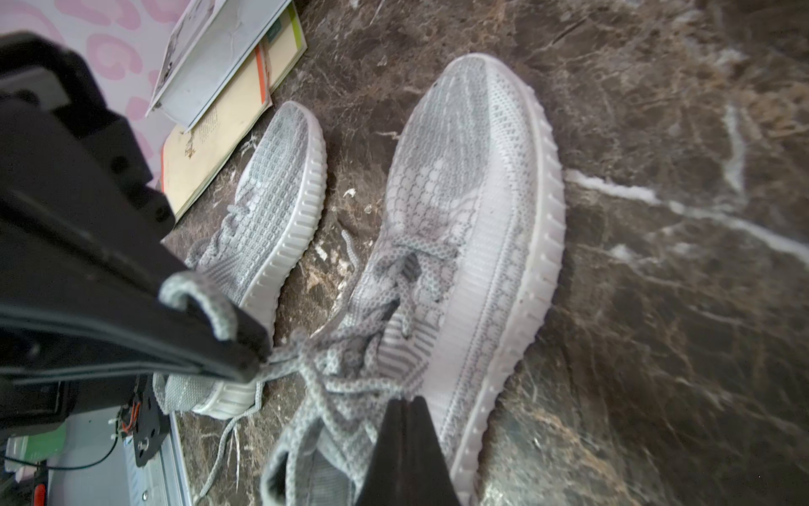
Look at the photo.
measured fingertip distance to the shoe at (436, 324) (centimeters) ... 4
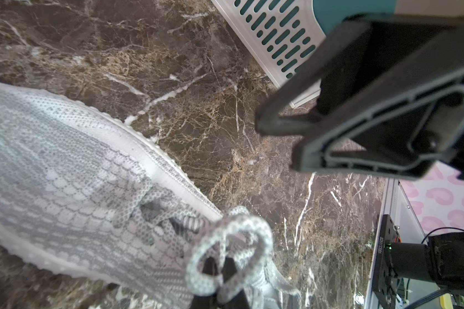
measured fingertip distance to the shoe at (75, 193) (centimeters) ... 9
